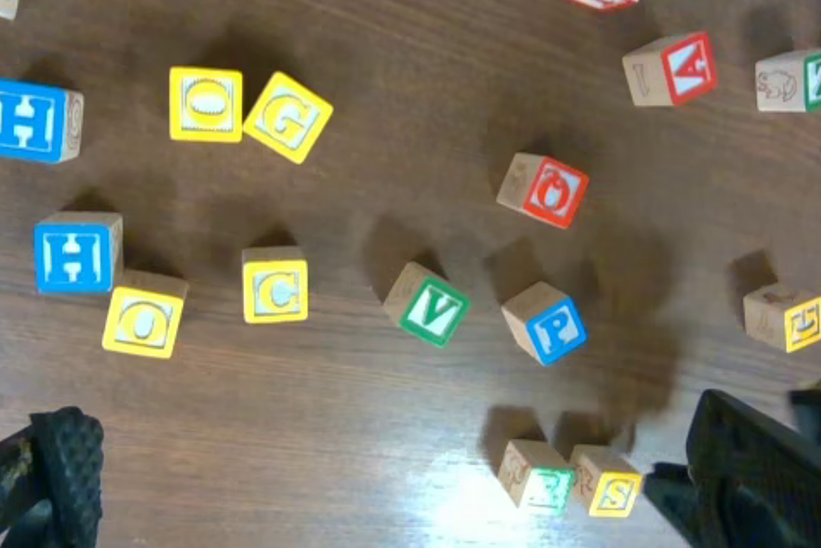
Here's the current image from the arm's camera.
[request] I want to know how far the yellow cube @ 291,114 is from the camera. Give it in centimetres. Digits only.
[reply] 25.2
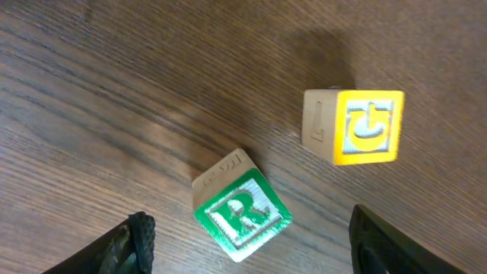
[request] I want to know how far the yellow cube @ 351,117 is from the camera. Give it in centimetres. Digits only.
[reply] 10.0
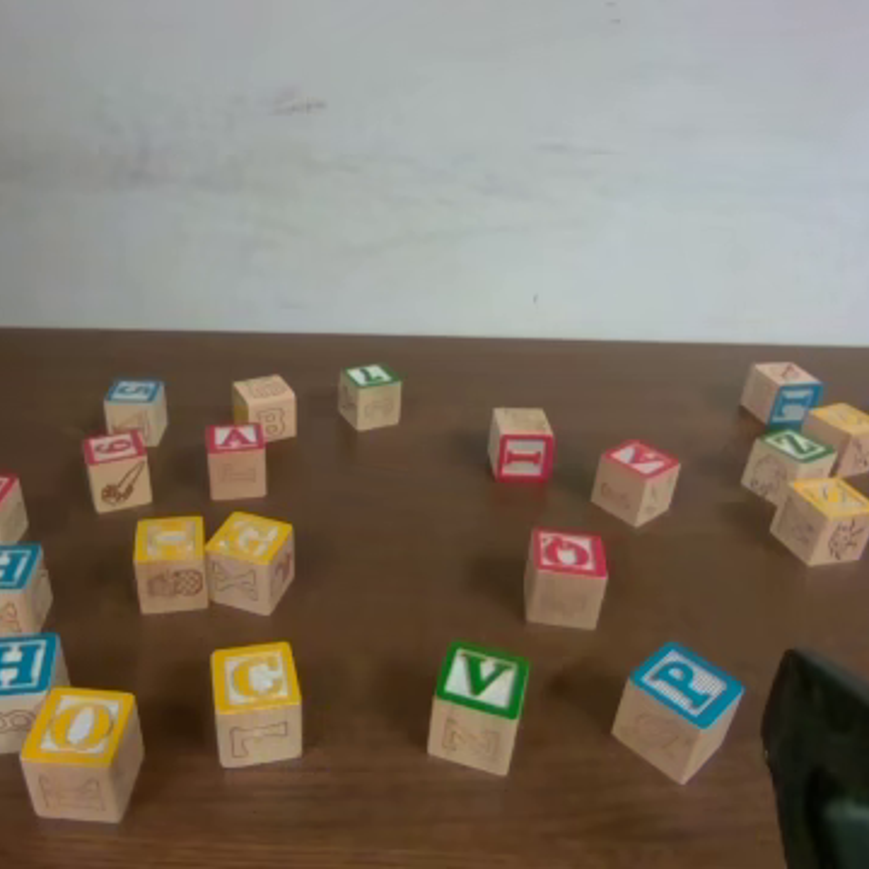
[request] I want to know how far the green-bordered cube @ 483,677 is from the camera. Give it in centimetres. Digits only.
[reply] 28.4
